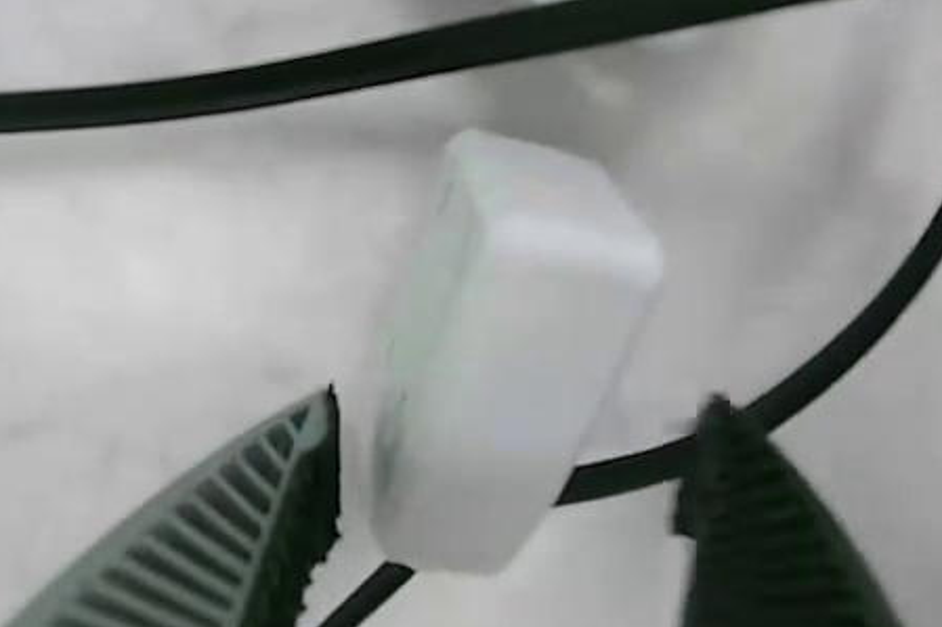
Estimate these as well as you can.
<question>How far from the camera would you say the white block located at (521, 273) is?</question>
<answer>The white block located at (521, 273) appears at a camera distance of 0.089 m.</answer>
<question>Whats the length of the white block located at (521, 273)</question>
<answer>The overall length of the white block located at (521, 273) works out to 0.050 m.</answer>
